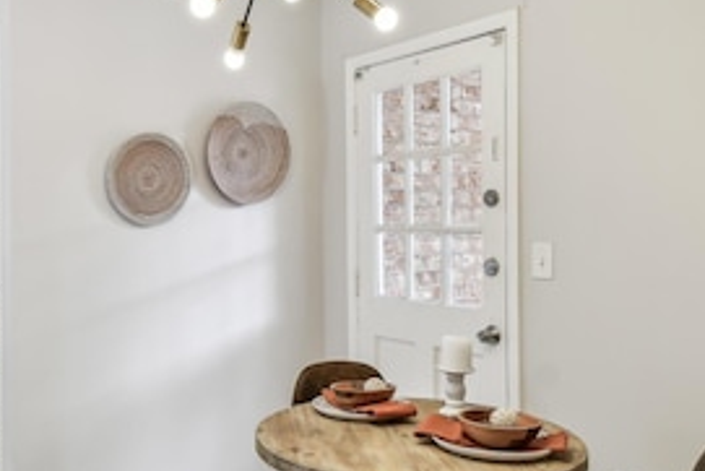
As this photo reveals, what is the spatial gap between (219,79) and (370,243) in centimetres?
102

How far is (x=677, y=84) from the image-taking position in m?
2.41

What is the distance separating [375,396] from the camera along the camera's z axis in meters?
2.08

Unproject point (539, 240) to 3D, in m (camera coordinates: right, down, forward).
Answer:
(0.64, 0.02, 2.76)

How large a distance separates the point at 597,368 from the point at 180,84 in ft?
6.59

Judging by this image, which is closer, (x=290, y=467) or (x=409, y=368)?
(x=290, y=467)

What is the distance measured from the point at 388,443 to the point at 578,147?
1360 mm

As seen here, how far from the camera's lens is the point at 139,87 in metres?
3.08

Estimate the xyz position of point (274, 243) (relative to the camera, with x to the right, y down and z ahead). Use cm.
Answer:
(-39, 4, 356)

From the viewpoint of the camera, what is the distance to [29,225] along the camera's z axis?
2.77 meters

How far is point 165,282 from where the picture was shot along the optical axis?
317 cm

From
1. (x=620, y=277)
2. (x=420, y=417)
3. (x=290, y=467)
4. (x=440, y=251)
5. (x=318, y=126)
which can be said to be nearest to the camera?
(x=290, y=467)

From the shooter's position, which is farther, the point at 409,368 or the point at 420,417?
the point at 409,368

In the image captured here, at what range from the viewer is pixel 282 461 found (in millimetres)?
1604

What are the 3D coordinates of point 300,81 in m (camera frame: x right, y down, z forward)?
(-0.28, -0.76, 3.65)

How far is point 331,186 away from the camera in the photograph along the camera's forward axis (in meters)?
3.69

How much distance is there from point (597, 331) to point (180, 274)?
168 cm

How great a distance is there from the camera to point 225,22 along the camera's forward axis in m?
3.33

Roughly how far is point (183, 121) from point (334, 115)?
78 cm

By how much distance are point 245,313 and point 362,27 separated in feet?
4.72

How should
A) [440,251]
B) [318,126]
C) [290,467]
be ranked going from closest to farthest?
[290,467] → [440,251] → [318,126]

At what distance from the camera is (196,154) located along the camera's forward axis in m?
3.27

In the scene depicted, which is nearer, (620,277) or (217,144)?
(620,277)
